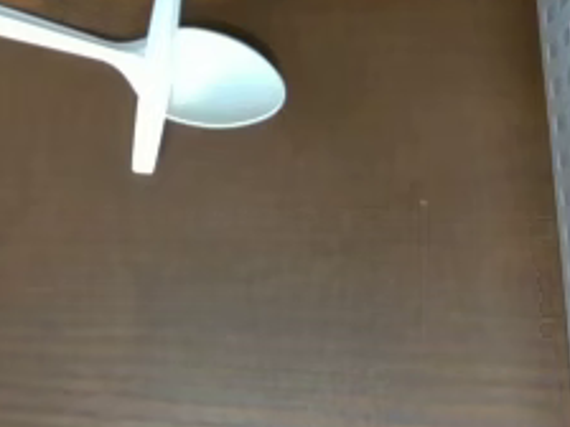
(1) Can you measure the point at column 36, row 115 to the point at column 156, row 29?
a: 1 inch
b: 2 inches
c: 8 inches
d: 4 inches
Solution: b
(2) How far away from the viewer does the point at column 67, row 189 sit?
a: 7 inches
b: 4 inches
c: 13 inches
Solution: c
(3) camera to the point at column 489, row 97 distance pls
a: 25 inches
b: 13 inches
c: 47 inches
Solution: b
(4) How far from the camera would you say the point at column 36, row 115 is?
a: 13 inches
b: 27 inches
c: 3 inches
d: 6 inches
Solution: a
